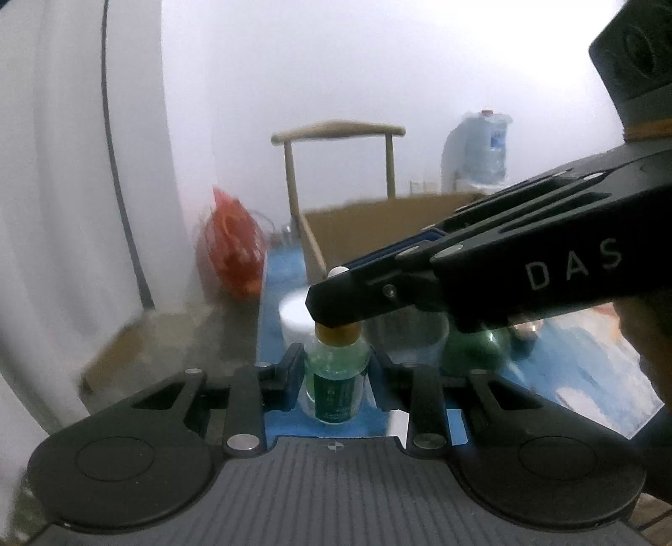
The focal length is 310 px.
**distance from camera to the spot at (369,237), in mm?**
476mm.

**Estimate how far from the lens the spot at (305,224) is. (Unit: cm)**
38.1cm.

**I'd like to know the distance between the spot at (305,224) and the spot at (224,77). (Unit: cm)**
152.3cm.

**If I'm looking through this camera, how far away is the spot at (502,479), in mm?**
46mm.

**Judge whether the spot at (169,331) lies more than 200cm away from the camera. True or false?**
False.

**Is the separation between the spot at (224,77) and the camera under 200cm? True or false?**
True.

